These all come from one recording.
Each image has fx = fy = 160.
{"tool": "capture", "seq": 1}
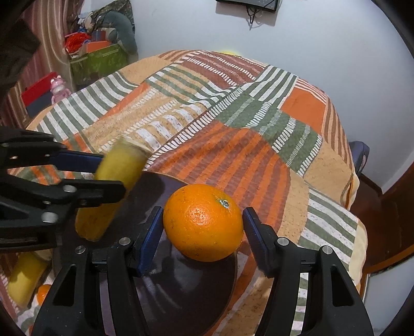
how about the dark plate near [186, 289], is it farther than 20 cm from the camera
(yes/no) No
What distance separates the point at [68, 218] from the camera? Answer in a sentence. It's roughly 6 cm from the lens.
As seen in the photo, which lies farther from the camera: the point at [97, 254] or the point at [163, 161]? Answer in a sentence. The point at [163, 161] is farther.
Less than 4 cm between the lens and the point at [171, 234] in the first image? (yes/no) No
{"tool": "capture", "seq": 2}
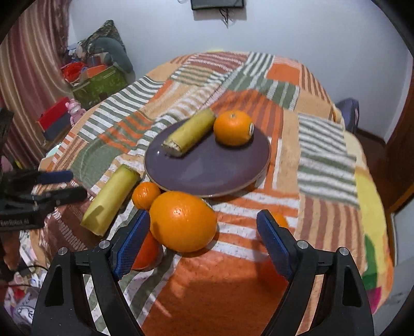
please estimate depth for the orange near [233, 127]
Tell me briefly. Depth: 22 cm.
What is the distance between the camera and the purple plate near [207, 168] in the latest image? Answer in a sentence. It's roughly 23 cm from the lens.
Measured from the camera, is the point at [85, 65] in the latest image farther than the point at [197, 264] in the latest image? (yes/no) Yes
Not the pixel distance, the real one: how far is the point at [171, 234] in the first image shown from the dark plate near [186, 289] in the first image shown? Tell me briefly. About 6 cm.
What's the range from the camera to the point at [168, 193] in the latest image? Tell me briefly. About 15 cm.
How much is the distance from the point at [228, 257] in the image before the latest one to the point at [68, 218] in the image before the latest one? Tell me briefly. approx 13 cm
